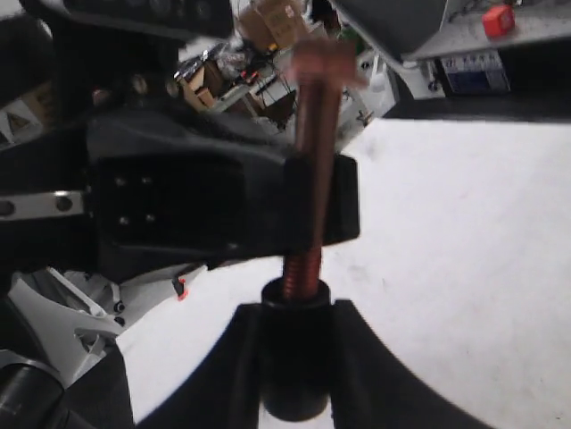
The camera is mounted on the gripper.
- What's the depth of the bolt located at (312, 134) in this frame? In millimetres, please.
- 93 millimetres
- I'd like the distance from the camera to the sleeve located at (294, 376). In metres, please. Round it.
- 0.10 metres
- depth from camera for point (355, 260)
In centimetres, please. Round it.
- 52 centimetres
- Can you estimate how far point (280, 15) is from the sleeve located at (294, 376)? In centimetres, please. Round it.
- 246 centimetres
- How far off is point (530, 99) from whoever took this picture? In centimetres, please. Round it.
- 61 centimetres
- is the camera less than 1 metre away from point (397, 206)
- Yep
